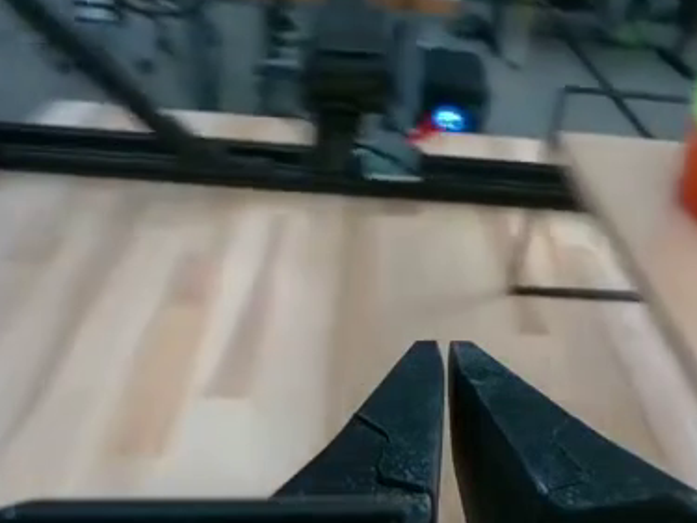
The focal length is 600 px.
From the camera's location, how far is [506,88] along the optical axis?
347.6 centimetres

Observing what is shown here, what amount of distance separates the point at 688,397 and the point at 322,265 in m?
0.309

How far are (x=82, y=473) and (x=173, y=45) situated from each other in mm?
1633

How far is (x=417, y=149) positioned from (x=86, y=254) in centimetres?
34.8

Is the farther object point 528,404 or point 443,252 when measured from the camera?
point 443,252

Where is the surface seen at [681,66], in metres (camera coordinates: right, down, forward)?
(2.241, -1.316, 3.911)

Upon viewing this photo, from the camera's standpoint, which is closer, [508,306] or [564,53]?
[508,306]

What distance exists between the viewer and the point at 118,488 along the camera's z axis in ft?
1.120

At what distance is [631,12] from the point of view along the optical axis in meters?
4.156

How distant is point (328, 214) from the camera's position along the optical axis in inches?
23.85

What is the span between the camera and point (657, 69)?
3908 millimetres

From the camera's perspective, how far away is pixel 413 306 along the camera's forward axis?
1.617 ft

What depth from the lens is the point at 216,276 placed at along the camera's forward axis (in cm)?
51.1

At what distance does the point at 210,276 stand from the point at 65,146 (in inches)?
10.53

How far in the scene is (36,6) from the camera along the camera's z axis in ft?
1.820

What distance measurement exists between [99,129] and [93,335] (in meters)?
0.332

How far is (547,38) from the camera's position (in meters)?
4.234

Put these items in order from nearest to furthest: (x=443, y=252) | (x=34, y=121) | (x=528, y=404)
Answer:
1. (x=528, y=404)
2. (x=443, y=252)
3. (x=34, y=121)

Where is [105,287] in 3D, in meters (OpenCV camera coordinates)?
(-0.190, 0.021, 0.491)

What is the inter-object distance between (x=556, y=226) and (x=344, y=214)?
0.721 ft

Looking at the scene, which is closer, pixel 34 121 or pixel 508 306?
pixel 508 306

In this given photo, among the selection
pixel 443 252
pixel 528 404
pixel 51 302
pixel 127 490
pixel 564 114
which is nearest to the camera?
pixel 528 404

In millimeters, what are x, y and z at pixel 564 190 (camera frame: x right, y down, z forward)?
(237, -78, 650)
